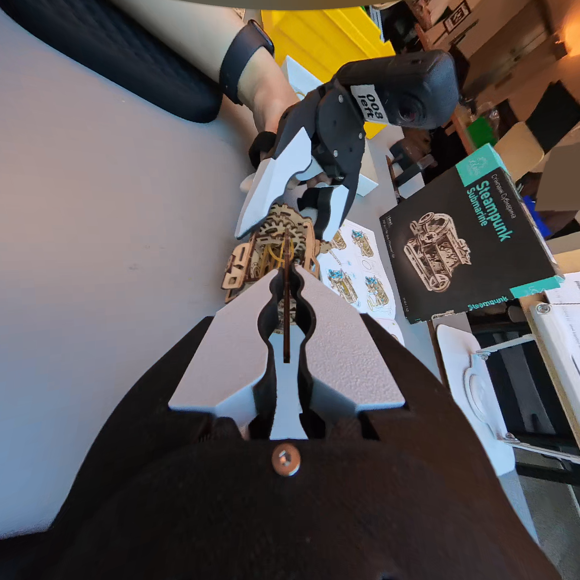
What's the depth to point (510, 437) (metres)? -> 0.387 metres.
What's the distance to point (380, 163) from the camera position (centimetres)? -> 54.3 centimetres.
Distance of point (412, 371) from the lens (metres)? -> 0.073 metres.
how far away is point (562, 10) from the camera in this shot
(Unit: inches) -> 150.5 inches.
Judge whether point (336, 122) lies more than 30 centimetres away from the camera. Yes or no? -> No.
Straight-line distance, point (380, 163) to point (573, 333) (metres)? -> 0.441 metres.
